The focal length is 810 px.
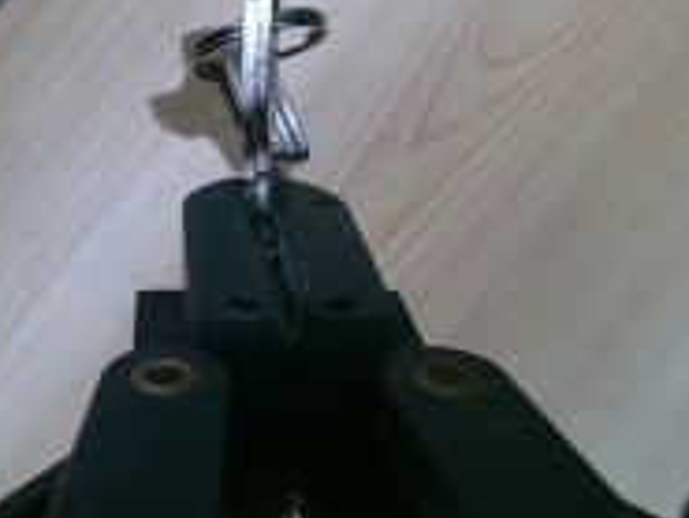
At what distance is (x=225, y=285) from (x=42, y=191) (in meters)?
0.157

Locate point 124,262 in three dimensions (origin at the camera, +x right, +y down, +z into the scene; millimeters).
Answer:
(-62, 1, 223)

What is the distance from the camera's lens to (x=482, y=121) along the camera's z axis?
23.4 centimetres

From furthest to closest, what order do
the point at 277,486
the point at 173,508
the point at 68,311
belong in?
the point at 68,311
the point at 277,486
the point at 173,508

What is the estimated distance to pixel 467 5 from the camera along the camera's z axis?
0.234 m

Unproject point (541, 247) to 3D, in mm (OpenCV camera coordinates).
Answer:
(52, -4, 236)

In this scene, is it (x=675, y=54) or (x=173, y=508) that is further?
(x=675, y=54)

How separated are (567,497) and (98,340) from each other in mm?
180

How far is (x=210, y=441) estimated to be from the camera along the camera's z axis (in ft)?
0.211

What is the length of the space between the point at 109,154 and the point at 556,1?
13.2cm

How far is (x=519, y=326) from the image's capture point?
0.235 meters

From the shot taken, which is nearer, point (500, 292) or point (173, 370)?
point (173, 370)

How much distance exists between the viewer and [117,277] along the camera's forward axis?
8.76 inches

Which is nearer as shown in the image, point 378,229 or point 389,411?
point 389,411

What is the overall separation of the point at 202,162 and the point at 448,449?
171mm

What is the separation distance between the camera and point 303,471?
0.275 feet

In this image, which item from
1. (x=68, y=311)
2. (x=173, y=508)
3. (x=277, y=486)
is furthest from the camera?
(x=68, y=311)

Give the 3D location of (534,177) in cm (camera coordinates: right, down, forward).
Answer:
(5.0, -2.3, 23.6)

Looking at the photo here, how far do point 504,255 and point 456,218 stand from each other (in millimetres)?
16

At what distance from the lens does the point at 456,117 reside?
9.20 inches

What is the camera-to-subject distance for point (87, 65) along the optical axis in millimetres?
222

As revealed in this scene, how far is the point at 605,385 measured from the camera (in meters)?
0.237

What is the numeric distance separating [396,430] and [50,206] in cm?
17.4
